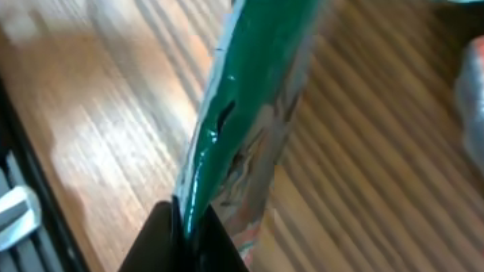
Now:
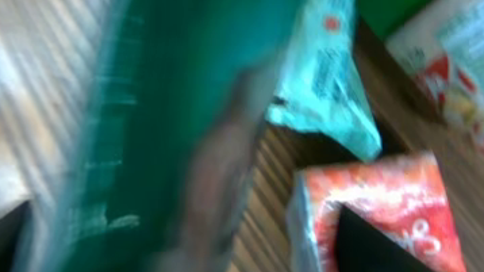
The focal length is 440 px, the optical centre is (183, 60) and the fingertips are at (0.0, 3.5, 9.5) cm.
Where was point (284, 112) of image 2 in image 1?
out of view
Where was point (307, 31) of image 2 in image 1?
out of view
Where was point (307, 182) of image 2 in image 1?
[479, 50]
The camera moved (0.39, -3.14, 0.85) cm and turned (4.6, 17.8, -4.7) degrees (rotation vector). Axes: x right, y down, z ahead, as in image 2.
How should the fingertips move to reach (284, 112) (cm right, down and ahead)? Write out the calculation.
Same point in image 1: out of view, so can't triangulate
Depth ≈ 18.3 cm
Right of the camera = (x - centre x) × depth / focal length = (284 - 183) × 18.3 / 440 = 4.2 cm
Down from the camera = (y - centre y) × depth / focal length = (112 - 60) × 18.3 / 440 = 2.2 cm
Offset = (right, down, depth) - fingertips = (4.2, 2.2, 18.3) - (0.0, 3.5, 9.5) = (4.2, -1.3, 8.8) cm
Would the fingertips close on that exact spot? no
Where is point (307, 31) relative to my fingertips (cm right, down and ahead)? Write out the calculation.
Same point in image 1: out of view, so can't triangulate
Depth ≈ 17.0 cm
Right of the camera = (x - centre x) × depth / focal length = (307 - 183) × 17.0 / 440 = 4.8 cm
Down from the camera = (y - centre y) × depth / focal length = (31 - 60) × 17.0 / 440 = -1.1 cm
Offset = (right, down, depth) - fingertips = (4.8, -1.1, 17.0) - (0.0, 3.5, 9.5) = (4.8, -4.6, 7.5) cm
Would the fingertips close on that exact spot? no
